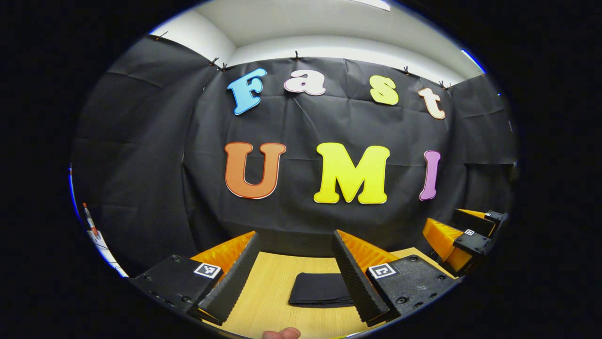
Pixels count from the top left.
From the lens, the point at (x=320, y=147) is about 667mm away.
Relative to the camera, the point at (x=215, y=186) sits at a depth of 689mm.
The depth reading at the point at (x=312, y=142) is 680mm.
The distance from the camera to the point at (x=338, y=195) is 650mm.
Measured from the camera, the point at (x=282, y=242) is 657mm away.
